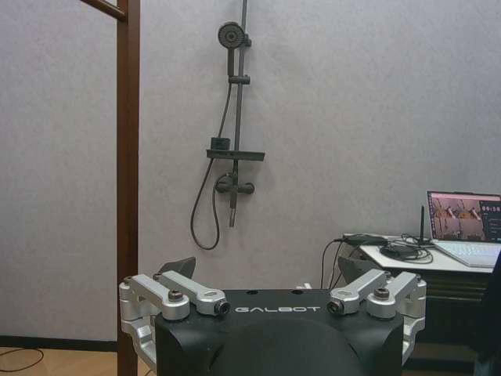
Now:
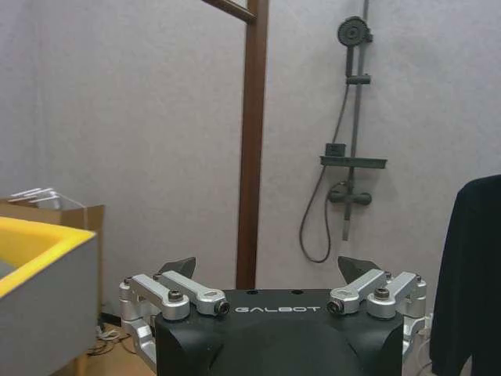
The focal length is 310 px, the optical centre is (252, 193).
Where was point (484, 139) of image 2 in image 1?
[339, 137]
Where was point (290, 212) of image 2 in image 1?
[181, 204]
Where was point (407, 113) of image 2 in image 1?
[281, 113]
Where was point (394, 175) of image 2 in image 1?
[272, 166]
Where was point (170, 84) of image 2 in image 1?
[43, 68]
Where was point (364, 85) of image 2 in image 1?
[244, 85]
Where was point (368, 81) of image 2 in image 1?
[248, 82]
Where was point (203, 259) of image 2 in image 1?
[91, 257]
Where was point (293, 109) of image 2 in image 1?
[180, 103]
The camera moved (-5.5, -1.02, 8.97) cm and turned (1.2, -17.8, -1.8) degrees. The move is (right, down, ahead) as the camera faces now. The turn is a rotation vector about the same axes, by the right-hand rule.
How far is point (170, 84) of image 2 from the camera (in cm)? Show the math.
Same point in image 1: (43, 68)
Lens distortion: small
With the camera's turn undone = (43, 68) rotated by (-1.2, 17.8, 1.8) degrees = (166, 88)
Parallax in x = 166 - 170 = -4 px, too small to triangulate
Depth by eye: about 172.9 cm
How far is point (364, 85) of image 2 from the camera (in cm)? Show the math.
Same point in image 1: (244, 85)
Lens distortion: small
With the camera's turn undone = (244, 85) rotated by (-1.2, 17.8, 1.8) degrees = (346, 89)
Parallax in x = 346 - 364 = -18 px
Pixels from centre = 346 - 252 = 94 px
Depth = (focal length * move right - pixels from centre * move ahead) / parallax = (310 * (-5.5) - 94 * 8.97) / (-18) = (-1705 - 843.18) / (-18) = -2548.18 / (-18) = 141.6 cm
